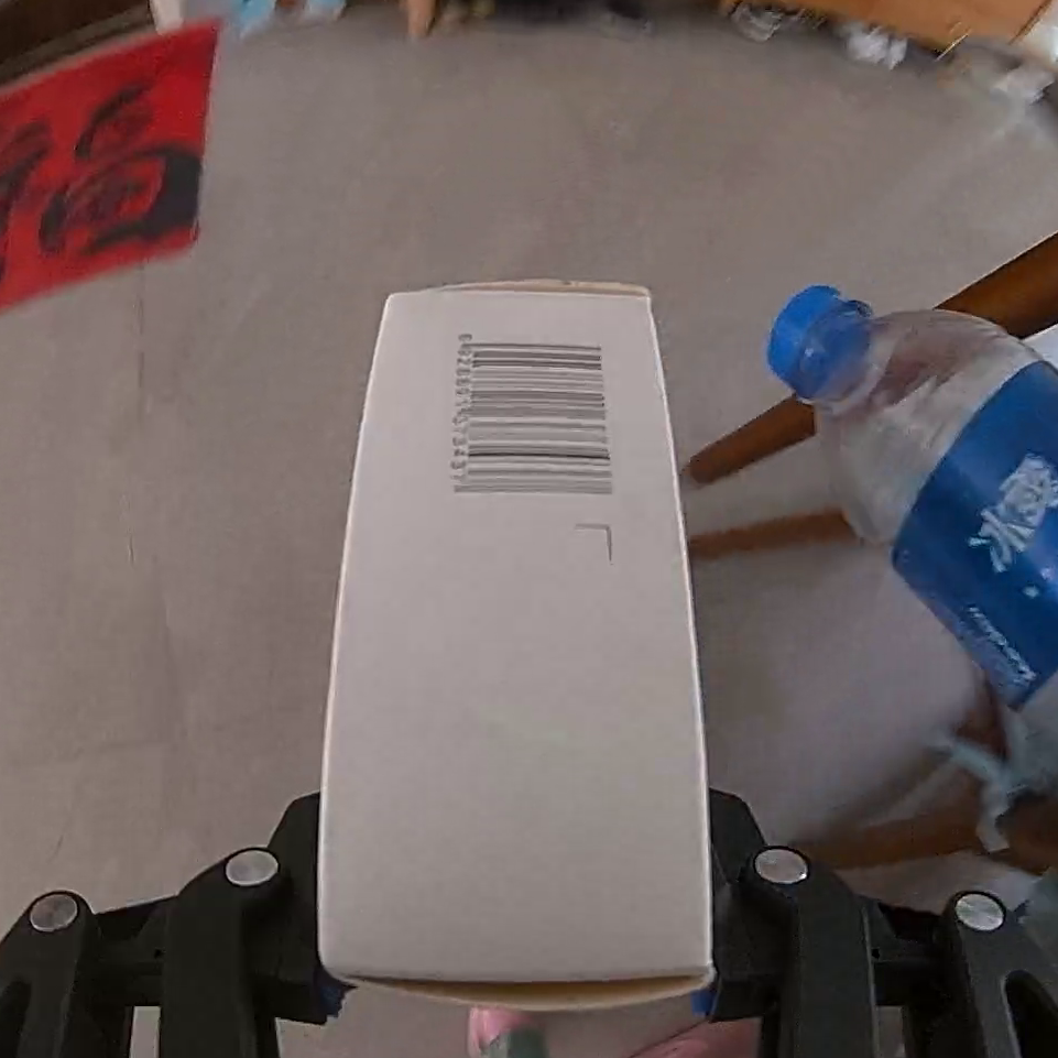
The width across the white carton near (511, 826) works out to four centimetres.
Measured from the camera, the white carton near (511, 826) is seven centimetres away.
